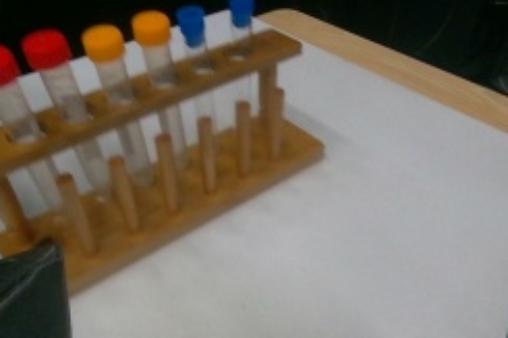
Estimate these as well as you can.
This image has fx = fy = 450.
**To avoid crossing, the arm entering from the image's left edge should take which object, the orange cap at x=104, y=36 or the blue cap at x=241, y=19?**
the orange cap

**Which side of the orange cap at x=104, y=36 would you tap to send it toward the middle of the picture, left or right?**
left

